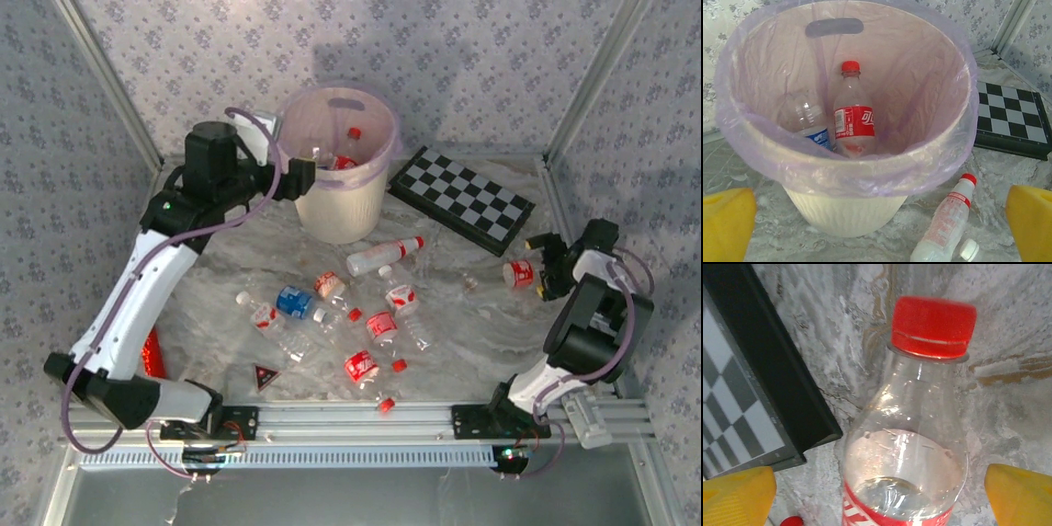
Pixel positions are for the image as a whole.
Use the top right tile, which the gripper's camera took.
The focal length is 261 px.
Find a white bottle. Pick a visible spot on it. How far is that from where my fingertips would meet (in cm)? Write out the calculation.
Where the fingertips would meet: pixel (879, 201), depth ≈ 9.3 cm
White bottle: pixel (947, 223), depth ≈ 41.5 cm
Forward = object depth - fingertip depth = 41.5 - 9.3 = 32.2 cm
Right of the fingertips ≈ 11.3 cm
Down from the fingertips ≈ 15.7 cm
Total distance = √(forward² + right² + down²) = √(32.2² + 11.3² + 15.7²) = 37.6 cm
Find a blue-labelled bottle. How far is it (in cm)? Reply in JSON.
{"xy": [807, 119], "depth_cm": 44.5}
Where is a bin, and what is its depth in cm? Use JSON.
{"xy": [847, 210], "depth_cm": 31.0}
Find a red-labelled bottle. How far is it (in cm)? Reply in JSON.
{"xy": [854, 119], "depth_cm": 38.9}
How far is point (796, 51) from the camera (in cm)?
38.8
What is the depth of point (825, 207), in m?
0.309
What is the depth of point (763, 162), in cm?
21.0
